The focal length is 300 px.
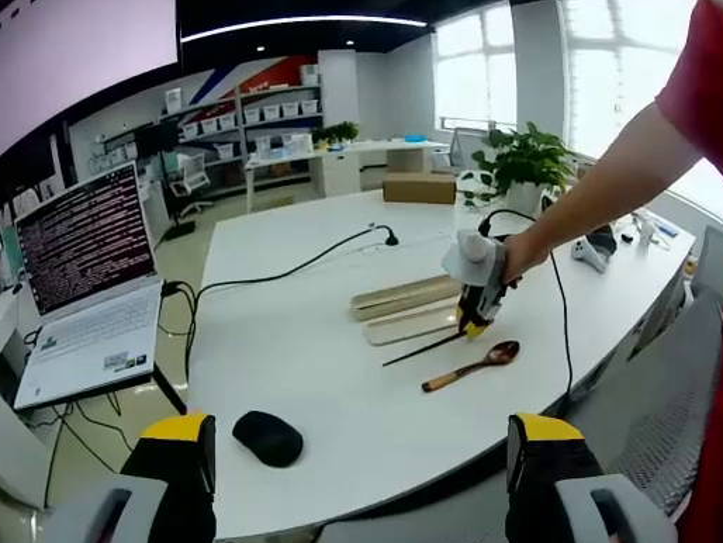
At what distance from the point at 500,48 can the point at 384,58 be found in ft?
9.097

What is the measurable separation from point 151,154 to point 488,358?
463.9cm

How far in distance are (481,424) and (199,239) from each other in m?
3.513

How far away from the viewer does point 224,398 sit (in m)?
0.421

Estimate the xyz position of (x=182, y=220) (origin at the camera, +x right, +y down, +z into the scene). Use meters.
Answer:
(-2.673, -0.781, 3.807)

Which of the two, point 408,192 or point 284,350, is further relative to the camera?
point 408,192

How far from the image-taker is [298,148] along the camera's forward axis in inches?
98.90

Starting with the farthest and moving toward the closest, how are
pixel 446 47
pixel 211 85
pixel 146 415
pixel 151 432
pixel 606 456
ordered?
pixel 211 85
pixel 446 47
pixel 146 415
pixel 606 456
pixel 151 432

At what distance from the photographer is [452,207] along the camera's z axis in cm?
104.7

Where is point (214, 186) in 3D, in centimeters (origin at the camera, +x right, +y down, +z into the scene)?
(-243.4, -141.2, 434.9)

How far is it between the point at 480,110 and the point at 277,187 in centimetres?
312.7

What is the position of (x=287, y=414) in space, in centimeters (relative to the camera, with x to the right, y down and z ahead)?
(-11.1, 20.7, 39.1)

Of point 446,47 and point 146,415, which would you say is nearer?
point 146,415

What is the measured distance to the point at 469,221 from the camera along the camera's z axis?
922mm

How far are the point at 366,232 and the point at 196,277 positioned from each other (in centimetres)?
202.8

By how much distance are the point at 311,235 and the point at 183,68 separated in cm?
497.6

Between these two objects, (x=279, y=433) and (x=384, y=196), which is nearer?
(x=279, y=433)

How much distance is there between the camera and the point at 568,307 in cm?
50.5

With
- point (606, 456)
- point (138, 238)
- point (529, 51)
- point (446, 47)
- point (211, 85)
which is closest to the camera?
point (606, 456)

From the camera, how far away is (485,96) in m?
2.948

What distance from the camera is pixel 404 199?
1.143m

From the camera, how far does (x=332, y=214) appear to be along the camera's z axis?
3.632 feet

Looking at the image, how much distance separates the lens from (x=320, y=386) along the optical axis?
43.3cm
